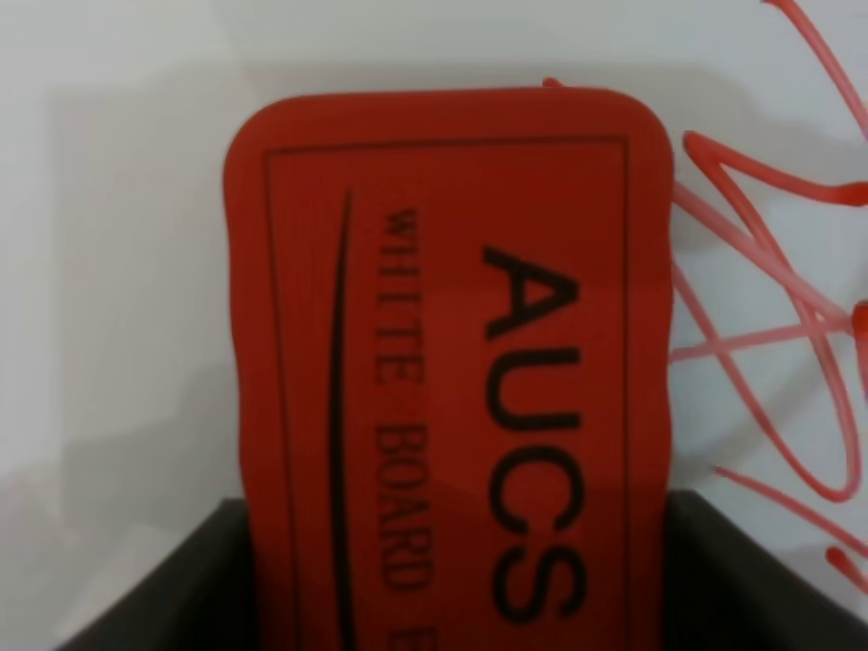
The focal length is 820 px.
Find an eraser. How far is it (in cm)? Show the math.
Pixel: (448, 353)
Edge pixels: (238, 369), (666, 369)
Apparent size = 666 - 238 = 428 px
Actual size ≈ 5.1 cm
Distance from the camera = focal length · actual size / apparent size = 820 · 5.1 / 428 = 9.8 cm
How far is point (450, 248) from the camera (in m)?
0.094
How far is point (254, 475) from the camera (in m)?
0.096
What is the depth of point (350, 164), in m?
0.092
